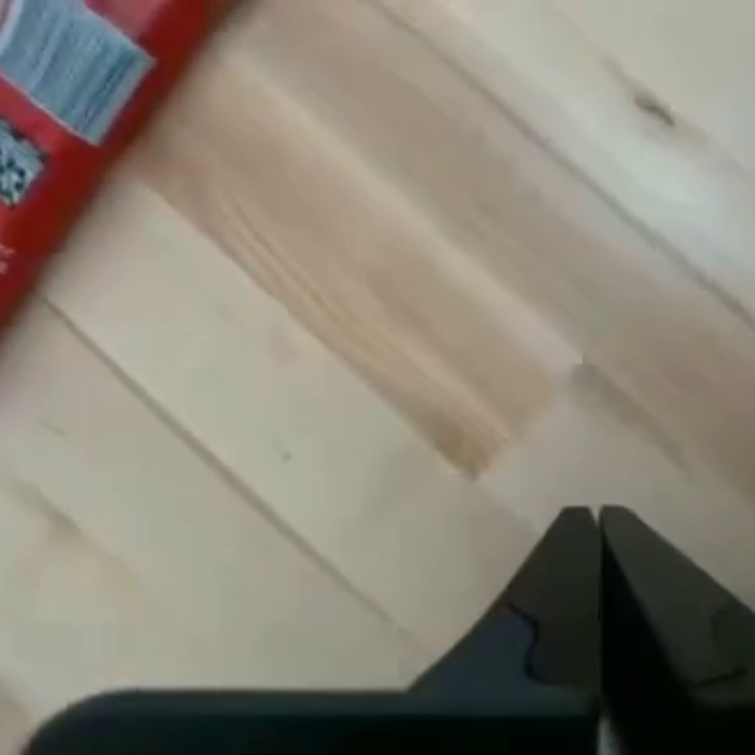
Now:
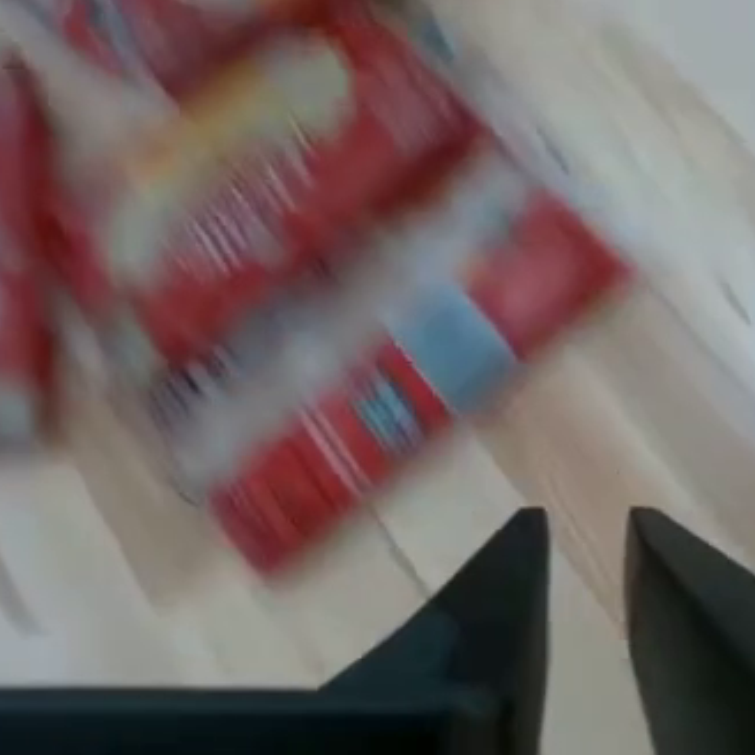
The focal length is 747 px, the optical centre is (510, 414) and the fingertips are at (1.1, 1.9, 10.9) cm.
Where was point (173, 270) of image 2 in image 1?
out of view
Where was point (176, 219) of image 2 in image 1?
out of view
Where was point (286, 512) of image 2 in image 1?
out of view
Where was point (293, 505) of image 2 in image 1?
out of view
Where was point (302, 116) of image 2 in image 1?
out of view
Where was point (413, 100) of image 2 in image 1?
out of view
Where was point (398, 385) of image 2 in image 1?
[15, 127]
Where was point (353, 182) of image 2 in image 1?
out of view
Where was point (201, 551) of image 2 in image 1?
out of view
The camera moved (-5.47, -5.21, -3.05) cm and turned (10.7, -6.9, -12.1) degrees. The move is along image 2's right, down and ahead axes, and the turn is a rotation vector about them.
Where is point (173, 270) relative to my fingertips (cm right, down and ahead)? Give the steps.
In image 1: out of view, so can't triangulate
Depth ≈ 28.5 cm
Right of the camera = (x - centre x) · depth / focal length = (173 - 510) · 28.5 / 747 = -12.9 cm
Down from the camera = (y - centre y) · depth / focal length = (270 - 414) · 28.5 / 747 = -5.5 cm
Offset = (right, down, depth) - fingertips = (-12.9, -5.5, 28.5) - (1.1, 1.9, 10.9) = (-14.0, -7.4, 17.6) cm
Between the fingers? no
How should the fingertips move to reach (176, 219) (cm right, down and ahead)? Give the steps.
In image 1: out of view, so can't triangulate
Depth ≈ 29.1 cm
Right of the camera = (x - centre x) · depth / focal length = (176 - 510) · 29.1 / 747 = -13.0 cm
Down from the camera = (y - centre y) · depth / focal length = (219 - 414) · 29.1 / 747 = -7.6 cm
Offset = (right, down, depth) - fingertips = (-13.0, -7.6, 29.1) - (1.1, 1.9, 10.9) = (-14.1, -9.5, 18.2) cm
Between the fingers? no
